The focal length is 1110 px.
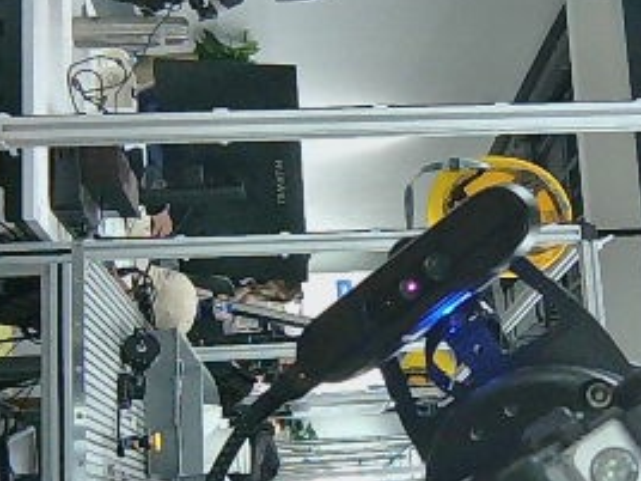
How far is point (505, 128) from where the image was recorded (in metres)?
1.402

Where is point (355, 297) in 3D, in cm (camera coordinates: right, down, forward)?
(1.1, 1.8, 35.1)

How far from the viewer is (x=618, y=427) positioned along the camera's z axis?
0.253m

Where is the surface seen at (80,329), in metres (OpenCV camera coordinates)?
(-0.420, 0.158, 2.006)

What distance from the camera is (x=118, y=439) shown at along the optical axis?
223.4 centimetres

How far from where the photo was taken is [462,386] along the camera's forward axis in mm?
324

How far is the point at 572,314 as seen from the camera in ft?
1.142

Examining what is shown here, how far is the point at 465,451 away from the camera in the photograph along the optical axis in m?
0.305

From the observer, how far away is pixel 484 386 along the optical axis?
31.2cm

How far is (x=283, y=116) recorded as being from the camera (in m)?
1.416

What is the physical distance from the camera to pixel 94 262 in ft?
6.781
